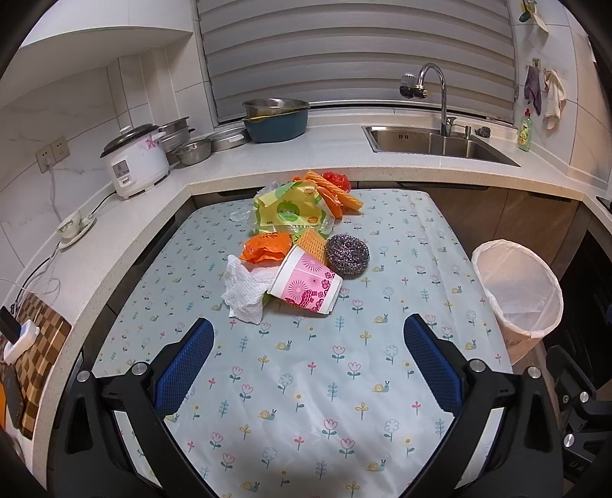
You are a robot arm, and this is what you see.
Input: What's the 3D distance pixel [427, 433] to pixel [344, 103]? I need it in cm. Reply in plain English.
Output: Around 118.8 centimetres, point to point.
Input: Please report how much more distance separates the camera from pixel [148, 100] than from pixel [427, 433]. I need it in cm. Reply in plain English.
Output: 66.4 centimetres behind.
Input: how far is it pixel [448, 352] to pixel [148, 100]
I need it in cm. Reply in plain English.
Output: About 142.3 centimetres apart.
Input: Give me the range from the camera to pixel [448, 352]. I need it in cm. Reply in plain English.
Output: I'd say 7.5 centimetres.
